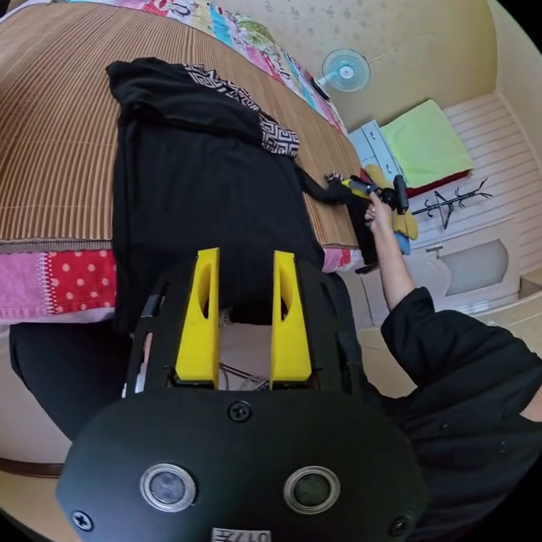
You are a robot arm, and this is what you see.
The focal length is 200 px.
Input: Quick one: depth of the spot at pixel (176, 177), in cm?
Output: Approximately 23.9 centimeters.
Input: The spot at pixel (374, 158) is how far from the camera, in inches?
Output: The depth is 73.6 inches.
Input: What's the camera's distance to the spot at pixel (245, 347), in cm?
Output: 105.2 centimeters.
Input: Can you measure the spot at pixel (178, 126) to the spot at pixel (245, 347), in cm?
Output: Estimated: 103.5 centimeters.
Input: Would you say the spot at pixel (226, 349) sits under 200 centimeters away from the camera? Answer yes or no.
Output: Yes.
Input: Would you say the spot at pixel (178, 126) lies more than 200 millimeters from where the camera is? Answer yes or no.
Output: Yes.
